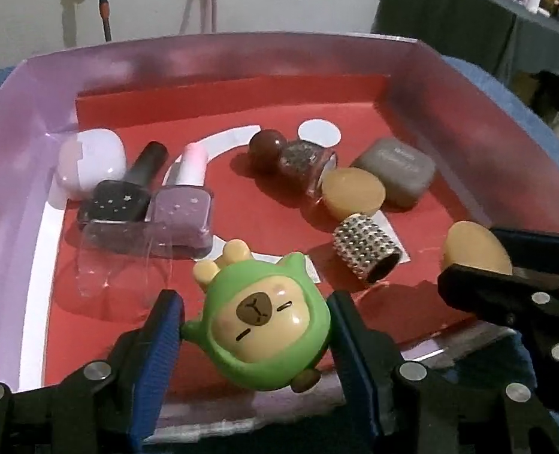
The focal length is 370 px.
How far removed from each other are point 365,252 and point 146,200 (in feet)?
0.377

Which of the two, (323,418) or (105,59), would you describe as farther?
(105,59)

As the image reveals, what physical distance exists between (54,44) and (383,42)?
1.304 meters

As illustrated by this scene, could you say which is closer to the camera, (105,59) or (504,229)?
(504,229)

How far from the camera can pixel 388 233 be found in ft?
0.695

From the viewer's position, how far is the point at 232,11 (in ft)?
3.983

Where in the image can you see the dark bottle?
[121, 197]

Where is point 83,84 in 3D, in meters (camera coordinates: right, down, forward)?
(-0.140, -0.102, 0.225)

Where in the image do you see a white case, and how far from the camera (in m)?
[91, 162], 0.194 m

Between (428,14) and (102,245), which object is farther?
(428,14)

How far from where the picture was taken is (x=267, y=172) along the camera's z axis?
0.235 m

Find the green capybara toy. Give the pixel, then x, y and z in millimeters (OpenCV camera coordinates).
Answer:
(263, 332), at (-4, 29, 98)

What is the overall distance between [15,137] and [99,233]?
11.3cm

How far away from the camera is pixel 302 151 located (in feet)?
0.709

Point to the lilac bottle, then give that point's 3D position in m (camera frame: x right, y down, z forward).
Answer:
[181,206], at (-0.050, -0.010, 0.183)

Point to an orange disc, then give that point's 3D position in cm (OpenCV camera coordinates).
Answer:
(353, 194), at (4.2, -1.8, 20.7)

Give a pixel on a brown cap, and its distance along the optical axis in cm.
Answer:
(267,150), 22.4 cm

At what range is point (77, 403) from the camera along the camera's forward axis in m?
0.062

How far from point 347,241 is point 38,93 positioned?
9.24 inches

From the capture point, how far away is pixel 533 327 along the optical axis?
97 mm

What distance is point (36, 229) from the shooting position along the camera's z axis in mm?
184

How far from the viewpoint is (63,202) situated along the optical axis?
20.1 cm

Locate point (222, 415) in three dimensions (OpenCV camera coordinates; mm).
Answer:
(-22, 76, 134)
